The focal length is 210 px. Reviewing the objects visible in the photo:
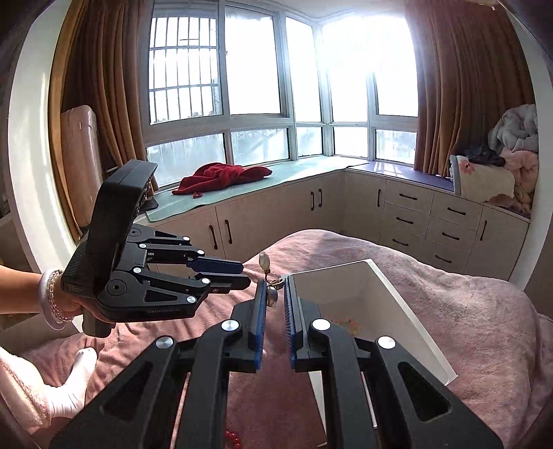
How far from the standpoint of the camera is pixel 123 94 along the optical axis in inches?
30.50

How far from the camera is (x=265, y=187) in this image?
44.52 inches

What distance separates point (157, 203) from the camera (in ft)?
3.288

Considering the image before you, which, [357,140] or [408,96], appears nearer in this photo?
[408,96]

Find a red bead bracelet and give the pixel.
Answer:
[232, 439]

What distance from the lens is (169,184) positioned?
4.515 ft

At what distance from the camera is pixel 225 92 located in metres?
1.347

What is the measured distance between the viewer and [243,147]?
167.1 centimetres

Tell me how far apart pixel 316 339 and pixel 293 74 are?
7.473 feet

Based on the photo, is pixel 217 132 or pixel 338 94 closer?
pixel 217 132

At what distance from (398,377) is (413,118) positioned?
6.698 feet

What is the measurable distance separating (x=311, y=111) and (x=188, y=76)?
130.9 cm

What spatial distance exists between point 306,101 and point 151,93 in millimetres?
1517

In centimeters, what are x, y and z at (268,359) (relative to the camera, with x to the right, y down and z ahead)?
(-1.5, 22.8, 32.5)

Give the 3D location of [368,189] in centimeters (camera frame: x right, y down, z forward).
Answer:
(66.5, -29.1, 141.9)

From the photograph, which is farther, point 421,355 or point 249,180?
point 249,180

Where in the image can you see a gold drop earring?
[264, 261]

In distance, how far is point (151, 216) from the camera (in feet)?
2.837

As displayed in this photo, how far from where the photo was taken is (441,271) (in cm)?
41.1
